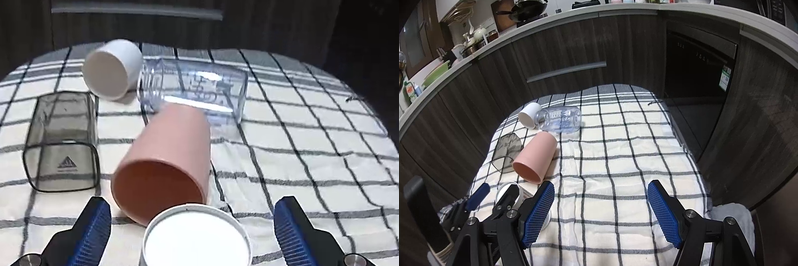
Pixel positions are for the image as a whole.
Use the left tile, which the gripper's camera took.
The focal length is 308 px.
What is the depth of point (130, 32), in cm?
100.9
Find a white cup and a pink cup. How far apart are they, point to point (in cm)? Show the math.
White cup: pixel (112, 69), depth ~ 36.8 cm
Pink cup: pixel (163, 167), depth ~ 21.7 cm
Gap in the image plane ~ 12.5 cm
Depth gap = 36.8 - 21.7 = 15.1 cm
Straight-line distance = sqrt(gap in the image plane**2 + depth gap**2) = sqrt(12.5**2 + 15.1**2) = 19.6 cm
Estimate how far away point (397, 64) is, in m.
0.660
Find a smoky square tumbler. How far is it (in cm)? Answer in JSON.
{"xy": [62, 141], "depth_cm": 29.9}
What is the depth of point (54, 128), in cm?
31.8
